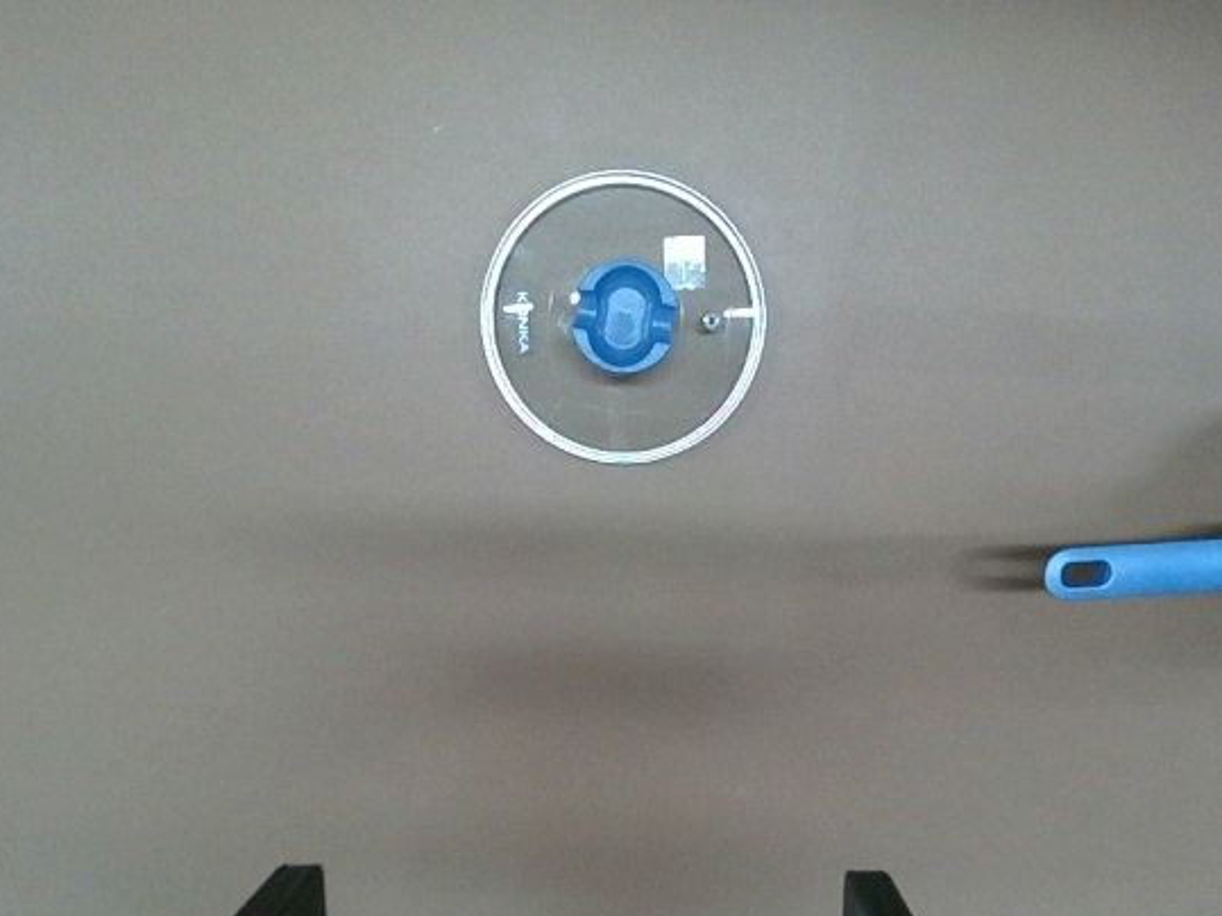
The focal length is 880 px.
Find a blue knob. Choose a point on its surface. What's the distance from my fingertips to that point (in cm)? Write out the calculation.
Where the fingertips would meet: at (589, 886), depth ≈ 16.4 cm
Blue knob: at (624, 323), depth ≈ 48.8 cm
Forward = object depth - fingertip depth = 48.8 - 16.4 = 32.4 cm
Right of the fingertips ≈ -0.1 cm
Down from the fingertips ≈ -19.0 cm
Total distance = √(forward² + right² + down²) = √(32.4² + (-0.1)² + (-19.0)²) = 37.6 cm
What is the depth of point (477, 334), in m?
0.533
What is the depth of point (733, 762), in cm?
59.9
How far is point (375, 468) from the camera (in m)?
0.549
